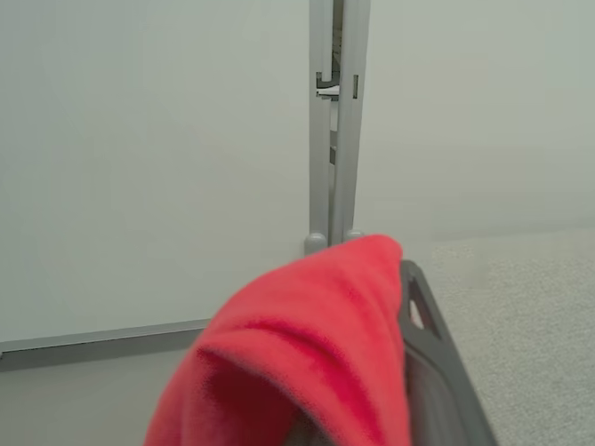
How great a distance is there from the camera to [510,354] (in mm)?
322

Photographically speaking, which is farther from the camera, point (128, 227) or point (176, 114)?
point (128, 227)

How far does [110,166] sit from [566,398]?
24.74 inches

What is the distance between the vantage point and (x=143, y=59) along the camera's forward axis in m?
0.607

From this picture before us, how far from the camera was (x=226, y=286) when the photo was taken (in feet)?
2.572

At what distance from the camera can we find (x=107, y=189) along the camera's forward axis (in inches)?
26.85

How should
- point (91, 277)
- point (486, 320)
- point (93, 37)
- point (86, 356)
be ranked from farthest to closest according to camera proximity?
point (86, 356)
point (91, 277)
point (93, 37)
point (486, 320)

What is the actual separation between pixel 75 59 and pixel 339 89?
1.128 ft

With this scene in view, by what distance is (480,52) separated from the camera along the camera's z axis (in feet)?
2.129

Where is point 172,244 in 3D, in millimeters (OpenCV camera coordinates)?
(-195, 36, 736)

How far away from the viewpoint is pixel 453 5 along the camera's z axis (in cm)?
61.4

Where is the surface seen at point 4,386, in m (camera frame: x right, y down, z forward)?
(-0.465, 0.263, 0.766)

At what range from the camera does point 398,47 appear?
63.5cm

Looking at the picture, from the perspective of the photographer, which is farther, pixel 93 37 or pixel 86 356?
pixel 86 356

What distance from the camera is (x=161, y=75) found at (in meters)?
0.621

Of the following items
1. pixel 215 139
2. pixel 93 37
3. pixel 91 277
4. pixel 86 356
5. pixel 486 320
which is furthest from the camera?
pixel 86 356

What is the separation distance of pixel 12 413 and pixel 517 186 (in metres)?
0.915

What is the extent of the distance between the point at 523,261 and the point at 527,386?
0.189 m

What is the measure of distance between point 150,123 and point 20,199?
211 mm

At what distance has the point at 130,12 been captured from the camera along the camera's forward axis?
22.83 inches

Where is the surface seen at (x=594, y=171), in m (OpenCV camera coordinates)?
(0.580, -0.102, 0.775)

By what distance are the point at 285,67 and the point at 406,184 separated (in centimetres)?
27.5

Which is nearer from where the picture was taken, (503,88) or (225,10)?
(225,10)
